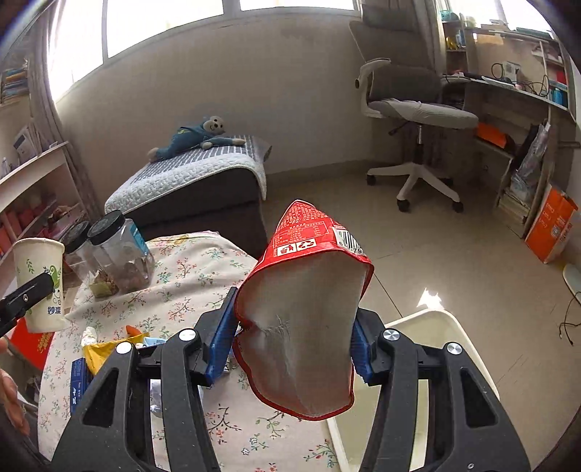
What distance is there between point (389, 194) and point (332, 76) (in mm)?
729

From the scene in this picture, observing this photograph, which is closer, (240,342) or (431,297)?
(240,342)

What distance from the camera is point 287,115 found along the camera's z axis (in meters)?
1.09

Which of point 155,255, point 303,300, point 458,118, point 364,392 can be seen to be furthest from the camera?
point 458,118

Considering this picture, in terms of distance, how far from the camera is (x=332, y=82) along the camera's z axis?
1.01 meters

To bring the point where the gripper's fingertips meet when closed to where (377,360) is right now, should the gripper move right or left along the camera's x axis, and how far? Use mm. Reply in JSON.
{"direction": "right", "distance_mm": 30}

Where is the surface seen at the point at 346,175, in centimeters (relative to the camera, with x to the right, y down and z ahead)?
(34.7, -38.4, 132.8)

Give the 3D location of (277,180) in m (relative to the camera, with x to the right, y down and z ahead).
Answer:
(-0.079, -0.337, 1.302)

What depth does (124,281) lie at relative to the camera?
370 millimetres

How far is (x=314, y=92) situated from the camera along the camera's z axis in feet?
3.40

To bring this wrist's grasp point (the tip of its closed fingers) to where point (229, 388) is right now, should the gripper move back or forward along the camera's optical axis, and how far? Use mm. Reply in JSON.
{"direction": "forward", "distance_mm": 102}

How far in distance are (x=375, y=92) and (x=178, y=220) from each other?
1056 mm

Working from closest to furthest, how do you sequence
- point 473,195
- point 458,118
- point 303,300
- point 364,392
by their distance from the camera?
point 303,300 → point 364,392 → point 458,118 → point 473,195

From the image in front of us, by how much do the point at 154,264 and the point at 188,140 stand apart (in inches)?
23.54

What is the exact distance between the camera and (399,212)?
948 millimetres

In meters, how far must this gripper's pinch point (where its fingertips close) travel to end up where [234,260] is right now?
0.36

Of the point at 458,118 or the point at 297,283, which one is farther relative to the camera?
the point at 458,118

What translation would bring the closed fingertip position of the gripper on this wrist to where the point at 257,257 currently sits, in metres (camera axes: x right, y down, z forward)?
(-0.125, 0.037, 0.688)

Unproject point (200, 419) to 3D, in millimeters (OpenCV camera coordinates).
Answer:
(-24, 49, 42)

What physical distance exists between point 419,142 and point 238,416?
4.167ft

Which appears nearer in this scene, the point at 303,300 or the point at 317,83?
the point at 303,300

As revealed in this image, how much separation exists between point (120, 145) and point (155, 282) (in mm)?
1074

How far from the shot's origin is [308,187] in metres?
1.27

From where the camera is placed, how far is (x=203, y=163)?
0.61 m

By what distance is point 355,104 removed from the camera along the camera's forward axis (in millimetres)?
1107

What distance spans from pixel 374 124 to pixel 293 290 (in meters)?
1.38

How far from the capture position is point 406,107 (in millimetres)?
683
